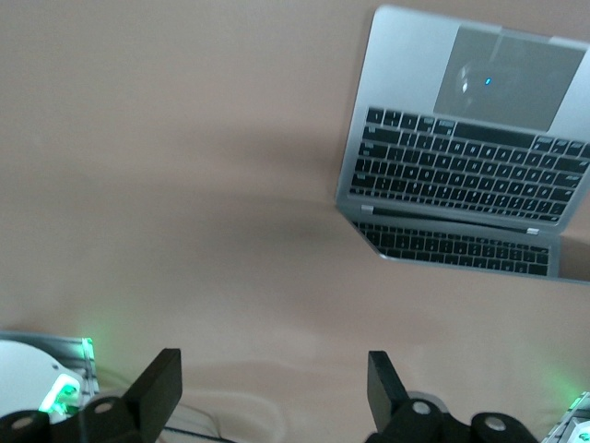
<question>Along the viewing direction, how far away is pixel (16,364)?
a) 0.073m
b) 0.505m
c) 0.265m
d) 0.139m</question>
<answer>b) 0.505m</answer>
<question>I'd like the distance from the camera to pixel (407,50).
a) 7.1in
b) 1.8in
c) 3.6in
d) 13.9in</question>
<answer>d) 13.9in</answer>
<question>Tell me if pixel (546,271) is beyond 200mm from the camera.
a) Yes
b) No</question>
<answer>a) Yes</answer>
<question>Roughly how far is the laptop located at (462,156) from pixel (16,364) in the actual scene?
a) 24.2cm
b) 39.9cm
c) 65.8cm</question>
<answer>c) 65.8cm</answer>
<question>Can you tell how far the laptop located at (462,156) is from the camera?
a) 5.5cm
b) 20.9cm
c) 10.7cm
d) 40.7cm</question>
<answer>d) 40.7cm</answer>
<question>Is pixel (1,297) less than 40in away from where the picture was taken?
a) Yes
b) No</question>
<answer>a) Yes</answer>
